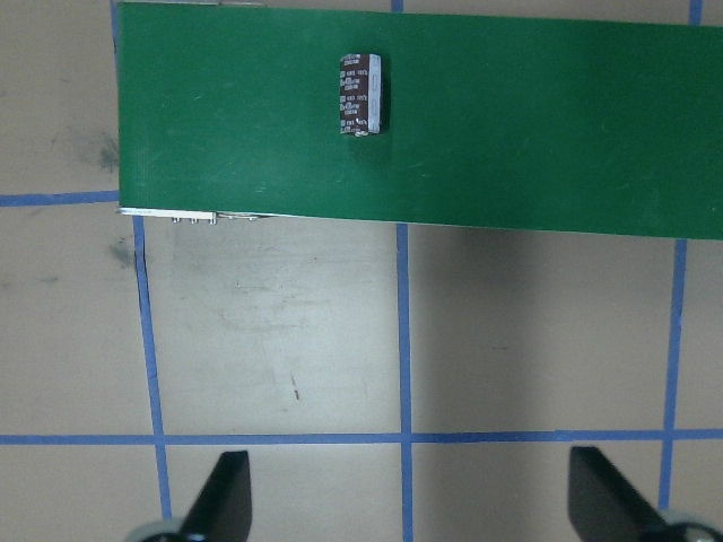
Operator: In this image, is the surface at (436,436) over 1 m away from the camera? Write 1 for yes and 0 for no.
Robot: 0
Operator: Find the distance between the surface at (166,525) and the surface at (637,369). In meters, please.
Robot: 0.48 m
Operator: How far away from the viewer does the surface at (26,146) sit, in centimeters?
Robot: 47 cm
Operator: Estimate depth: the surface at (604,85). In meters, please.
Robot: 0.37 m
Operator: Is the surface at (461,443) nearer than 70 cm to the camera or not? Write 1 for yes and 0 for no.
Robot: 1
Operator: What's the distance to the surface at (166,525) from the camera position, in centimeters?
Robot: 53 cm
